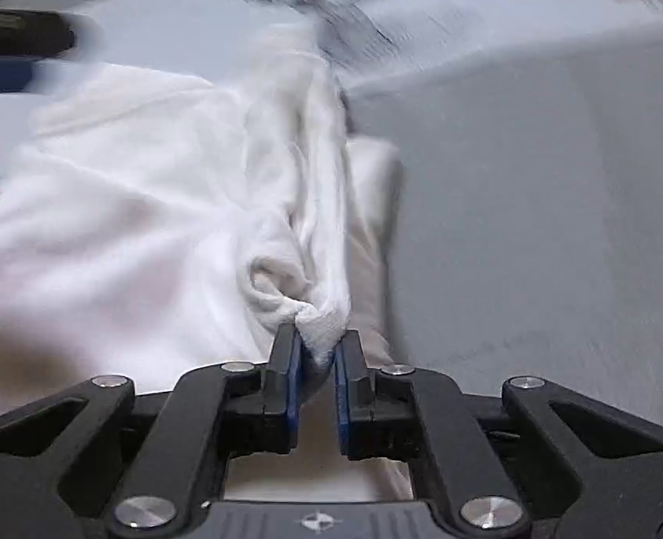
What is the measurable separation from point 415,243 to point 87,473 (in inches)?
9.47

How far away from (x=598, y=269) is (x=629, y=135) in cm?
9.9

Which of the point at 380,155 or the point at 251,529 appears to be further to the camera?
the point at 380,155

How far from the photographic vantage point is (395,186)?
0.321 metres

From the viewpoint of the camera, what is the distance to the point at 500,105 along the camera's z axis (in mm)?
343

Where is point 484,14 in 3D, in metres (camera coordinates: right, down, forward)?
(0.117, -0.190, 0.405)

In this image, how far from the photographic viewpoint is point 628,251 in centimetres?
26.2

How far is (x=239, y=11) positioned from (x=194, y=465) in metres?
0.497

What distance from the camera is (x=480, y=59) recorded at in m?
0.373

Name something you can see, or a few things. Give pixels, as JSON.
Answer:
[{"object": "white garment", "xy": [138, 212]}]

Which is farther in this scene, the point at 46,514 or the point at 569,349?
the point at 569,349

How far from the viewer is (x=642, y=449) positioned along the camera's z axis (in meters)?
0.072

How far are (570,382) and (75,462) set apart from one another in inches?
8.39

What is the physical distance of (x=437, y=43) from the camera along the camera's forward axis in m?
0.394

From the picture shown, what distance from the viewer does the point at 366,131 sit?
1.162ft

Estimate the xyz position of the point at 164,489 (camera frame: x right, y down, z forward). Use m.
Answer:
(-0.019, 0.026, 0.064)

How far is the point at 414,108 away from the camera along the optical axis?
1.171ft

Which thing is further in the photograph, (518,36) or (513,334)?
(518,36)
